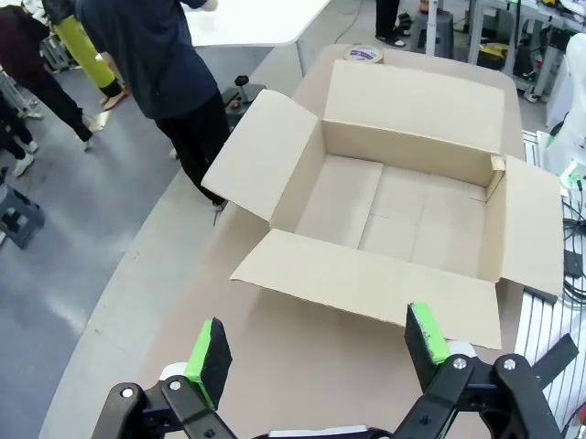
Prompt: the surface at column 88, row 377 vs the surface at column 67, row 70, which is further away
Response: The surface at column 67, row 70.

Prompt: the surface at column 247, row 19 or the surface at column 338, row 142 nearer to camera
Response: The surface at column 338, row 142.

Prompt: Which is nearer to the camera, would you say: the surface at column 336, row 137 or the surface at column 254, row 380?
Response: The surface at column 254, row 380.

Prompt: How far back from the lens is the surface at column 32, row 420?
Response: 1.138 m.

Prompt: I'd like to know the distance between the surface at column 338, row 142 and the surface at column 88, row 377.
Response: 1.518 m.

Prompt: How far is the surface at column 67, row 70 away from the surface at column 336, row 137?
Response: 4.216 m.

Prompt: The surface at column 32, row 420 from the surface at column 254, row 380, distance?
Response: 1.630 m.

